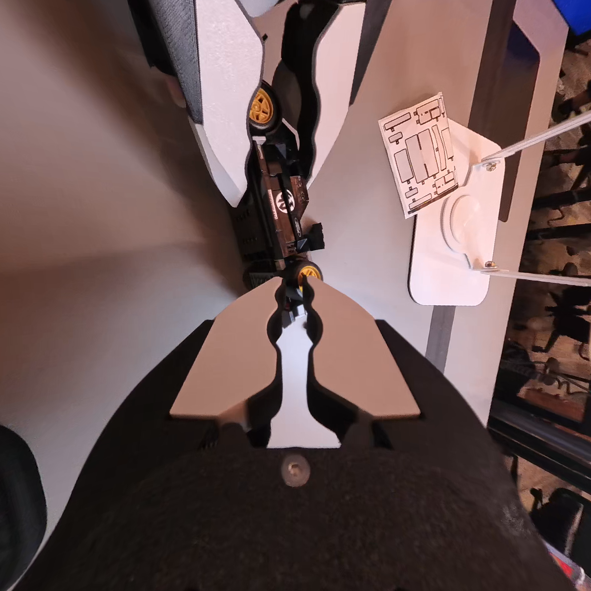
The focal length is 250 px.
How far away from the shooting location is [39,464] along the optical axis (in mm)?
168

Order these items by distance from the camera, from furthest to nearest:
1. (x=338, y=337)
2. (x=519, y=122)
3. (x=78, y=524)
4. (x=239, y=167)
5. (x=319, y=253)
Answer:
1. (x=519, y=122)
2. (x=319, y=253)
3. (x=239, y=167)
4. (x=338, y=337)
5. (x=78, y=524)

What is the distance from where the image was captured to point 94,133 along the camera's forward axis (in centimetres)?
16.3

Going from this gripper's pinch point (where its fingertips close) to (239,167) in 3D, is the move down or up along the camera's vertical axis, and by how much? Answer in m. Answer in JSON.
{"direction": "up", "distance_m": 0.061}

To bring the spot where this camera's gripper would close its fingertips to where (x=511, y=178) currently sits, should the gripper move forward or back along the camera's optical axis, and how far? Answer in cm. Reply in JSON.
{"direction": "forward", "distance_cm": 23.3}

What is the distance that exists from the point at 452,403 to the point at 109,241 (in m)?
0.21

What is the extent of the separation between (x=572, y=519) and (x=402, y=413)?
2.28m

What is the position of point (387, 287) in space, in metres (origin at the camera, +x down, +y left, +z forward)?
(-0.010, -0.109, 0.292)

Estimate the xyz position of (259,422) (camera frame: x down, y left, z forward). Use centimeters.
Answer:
(3.8, 1.1, 7.4)

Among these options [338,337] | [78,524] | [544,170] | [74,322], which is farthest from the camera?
[544,170]

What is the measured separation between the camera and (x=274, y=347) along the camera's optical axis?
0.08 meters

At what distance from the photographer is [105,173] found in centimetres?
16.7

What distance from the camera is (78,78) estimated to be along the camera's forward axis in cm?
15.6

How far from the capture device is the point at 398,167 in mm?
274

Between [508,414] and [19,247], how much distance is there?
64.9cm

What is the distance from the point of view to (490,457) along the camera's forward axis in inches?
2.16

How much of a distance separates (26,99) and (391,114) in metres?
0.30

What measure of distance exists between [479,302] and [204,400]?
0.42 meters

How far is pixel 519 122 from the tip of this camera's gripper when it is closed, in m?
0.48

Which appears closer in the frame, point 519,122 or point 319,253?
point 319,253

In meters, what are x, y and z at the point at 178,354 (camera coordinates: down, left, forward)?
(0.019, 0.038, 0.081)

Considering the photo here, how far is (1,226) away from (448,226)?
0.41 m

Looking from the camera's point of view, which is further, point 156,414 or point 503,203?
point 503,203

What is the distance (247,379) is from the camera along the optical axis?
0.237ft

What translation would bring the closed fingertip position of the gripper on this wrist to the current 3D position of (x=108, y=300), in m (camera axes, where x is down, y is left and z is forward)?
(0.012, 0.132, 0.031)

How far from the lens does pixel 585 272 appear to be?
7.397 feet
